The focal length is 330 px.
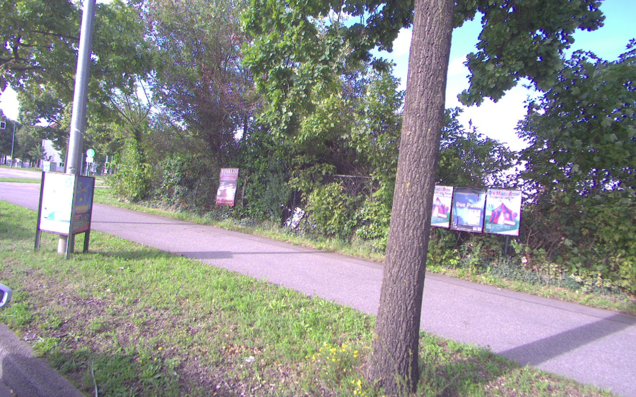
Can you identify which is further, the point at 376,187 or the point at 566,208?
the point at 376,187

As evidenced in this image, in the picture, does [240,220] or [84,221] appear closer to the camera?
[84,221]

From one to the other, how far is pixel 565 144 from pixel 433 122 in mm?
5795

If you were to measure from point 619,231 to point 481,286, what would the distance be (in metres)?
2.45

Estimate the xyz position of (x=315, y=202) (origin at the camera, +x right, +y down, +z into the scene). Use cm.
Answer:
(-9, -12, 822)

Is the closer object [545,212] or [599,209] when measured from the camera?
[599,209]

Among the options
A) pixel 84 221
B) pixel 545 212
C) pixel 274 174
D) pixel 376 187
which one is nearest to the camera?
pixel 84 221

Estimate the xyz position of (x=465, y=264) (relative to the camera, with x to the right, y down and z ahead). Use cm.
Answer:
(297, 112, 667)

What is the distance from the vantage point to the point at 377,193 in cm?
873

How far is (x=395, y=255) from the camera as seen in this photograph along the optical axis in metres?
7.47

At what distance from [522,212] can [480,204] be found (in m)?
0.75

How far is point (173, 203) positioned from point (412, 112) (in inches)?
452

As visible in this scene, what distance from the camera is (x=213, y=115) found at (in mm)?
11152

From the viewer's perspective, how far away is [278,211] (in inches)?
372

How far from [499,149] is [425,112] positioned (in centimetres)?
620

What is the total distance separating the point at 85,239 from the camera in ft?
21.0

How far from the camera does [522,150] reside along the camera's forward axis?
785cm

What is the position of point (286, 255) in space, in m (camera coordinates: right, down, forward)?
(-0.70, 0.99, 7.03)

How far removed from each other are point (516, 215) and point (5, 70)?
11.4m

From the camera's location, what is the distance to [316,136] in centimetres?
836

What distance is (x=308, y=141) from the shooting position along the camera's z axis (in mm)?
8779

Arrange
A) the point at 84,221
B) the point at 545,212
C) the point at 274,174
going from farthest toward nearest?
the point at 274,174, the point at 545,212, the point at 84,221

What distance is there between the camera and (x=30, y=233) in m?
6.40
